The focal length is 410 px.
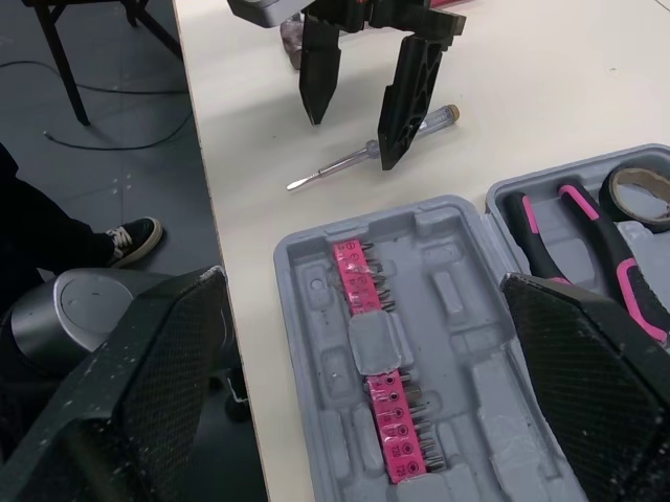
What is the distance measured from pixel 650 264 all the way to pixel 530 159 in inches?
3.68

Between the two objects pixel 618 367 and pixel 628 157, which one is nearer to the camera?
pixel 618 367

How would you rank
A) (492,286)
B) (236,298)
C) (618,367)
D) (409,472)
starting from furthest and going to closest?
(236,298), (492,286), (409,472), (618,367)

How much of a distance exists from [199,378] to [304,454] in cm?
14.4

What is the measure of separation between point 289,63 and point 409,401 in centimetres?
28.8

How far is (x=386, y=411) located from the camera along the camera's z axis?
19.3 centimetres

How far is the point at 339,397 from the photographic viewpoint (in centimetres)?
20.6

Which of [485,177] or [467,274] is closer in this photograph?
[467,274]

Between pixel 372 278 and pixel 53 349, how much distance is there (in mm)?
236

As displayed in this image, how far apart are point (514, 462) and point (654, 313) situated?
10.4 cm

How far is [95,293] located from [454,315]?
0.913ft

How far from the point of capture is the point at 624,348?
0.062 m

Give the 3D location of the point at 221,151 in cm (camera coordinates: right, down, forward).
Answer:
(-8.8, -7.7, 31.2)

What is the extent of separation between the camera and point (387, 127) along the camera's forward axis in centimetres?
23.4

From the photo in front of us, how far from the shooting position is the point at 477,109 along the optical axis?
29.3cm

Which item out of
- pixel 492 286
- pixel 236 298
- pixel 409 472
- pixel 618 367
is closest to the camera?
pixel 618 367

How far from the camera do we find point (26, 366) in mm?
285

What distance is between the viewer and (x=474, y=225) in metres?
0.233

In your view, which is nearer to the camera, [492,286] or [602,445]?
[602,445]

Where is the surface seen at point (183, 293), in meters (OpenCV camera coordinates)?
(-0.029, 0.008, 0.078)

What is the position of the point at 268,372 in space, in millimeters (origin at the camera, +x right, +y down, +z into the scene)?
(-38, 66, 226)

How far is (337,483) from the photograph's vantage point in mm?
185

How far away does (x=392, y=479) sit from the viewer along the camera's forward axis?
7.14 inches
